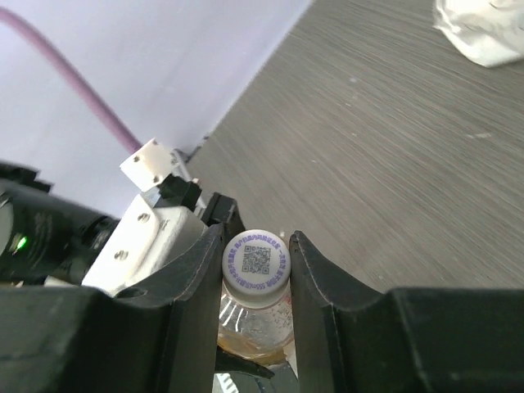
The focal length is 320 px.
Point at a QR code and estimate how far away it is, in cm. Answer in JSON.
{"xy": [257, 257], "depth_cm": 12.7}
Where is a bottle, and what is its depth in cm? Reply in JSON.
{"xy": [255, 327], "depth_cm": 15.9}
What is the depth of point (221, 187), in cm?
62.9
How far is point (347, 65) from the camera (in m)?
0.519
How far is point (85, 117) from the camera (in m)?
0.637
